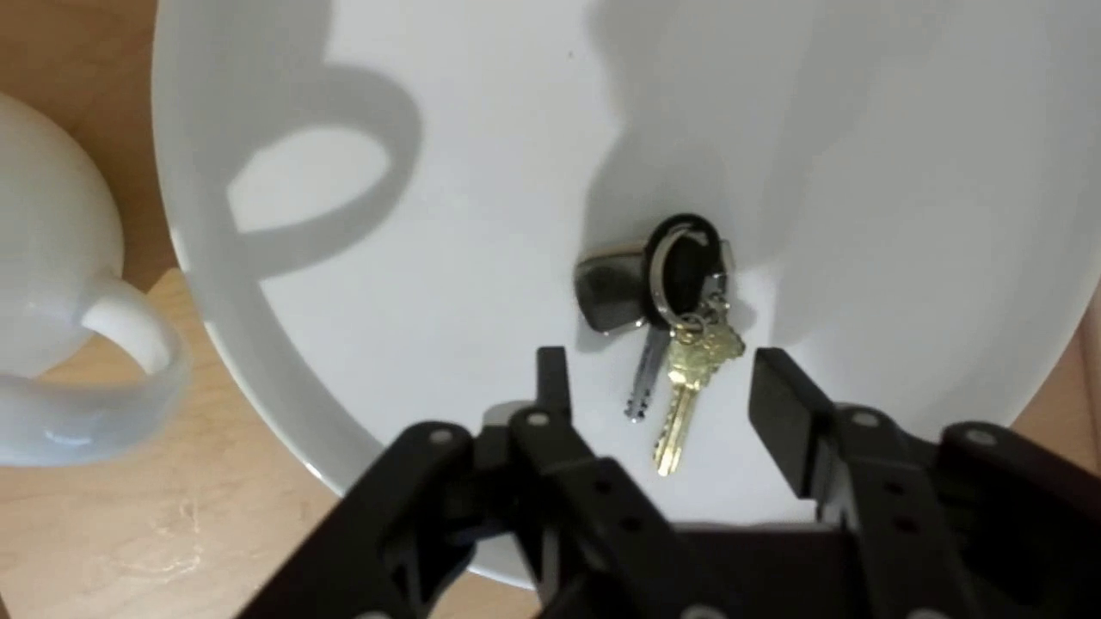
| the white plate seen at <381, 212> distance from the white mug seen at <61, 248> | 3.0 in. |
